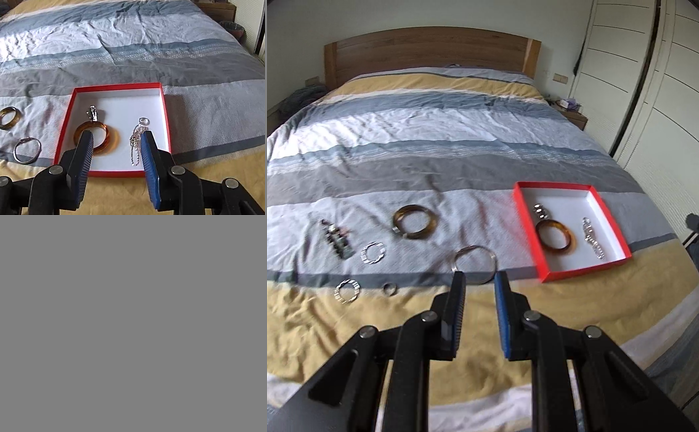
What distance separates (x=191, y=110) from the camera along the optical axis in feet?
1.298

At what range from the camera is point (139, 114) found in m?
0.401

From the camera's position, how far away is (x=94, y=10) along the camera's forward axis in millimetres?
976

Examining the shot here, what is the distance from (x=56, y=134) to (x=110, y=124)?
0.404 ft

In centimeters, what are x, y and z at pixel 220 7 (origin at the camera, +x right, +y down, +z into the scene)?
(83.1, -88.6, 134.1)

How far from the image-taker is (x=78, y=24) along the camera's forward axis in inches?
32.94

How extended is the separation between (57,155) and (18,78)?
1.270ft

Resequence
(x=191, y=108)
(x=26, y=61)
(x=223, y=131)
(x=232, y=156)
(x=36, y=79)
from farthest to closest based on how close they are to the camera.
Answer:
1. (x=26, y=61)
2. (x=36, y=79)
3. (x=191, y=108)
4. (x=223, y=131)
5. (x=232, y=156)

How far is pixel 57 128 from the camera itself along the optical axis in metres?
0.387

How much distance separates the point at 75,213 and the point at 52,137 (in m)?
0.180

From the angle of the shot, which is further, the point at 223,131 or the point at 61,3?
the point at 61,3

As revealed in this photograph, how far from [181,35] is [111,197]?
63.4 cm

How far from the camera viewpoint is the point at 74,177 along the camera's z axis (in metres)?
0.074

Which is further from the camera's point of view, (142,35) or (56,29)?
(56,29)

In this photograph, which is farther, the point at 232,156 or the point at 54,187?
the point at 232,156

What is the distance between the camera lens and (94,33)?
74.0cm

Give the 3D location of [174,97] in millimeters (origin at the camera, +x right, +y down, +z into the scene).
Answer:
(99, -23, 427)

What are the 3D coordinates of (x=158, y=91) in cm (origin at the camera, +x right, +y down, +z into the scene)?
(6.2, -3.8, 42.3)

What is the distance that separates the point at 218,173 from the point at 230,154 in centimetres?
5.0

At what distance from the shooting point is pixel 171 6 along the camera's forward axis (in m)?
0.961

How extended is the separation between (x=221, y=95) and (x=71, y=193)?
17.32 inches

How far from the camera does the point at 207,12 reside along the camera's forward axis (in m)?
1.372

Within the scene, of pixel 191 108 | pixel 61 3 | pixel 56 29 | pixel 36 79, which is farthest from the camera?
pixel 61 3
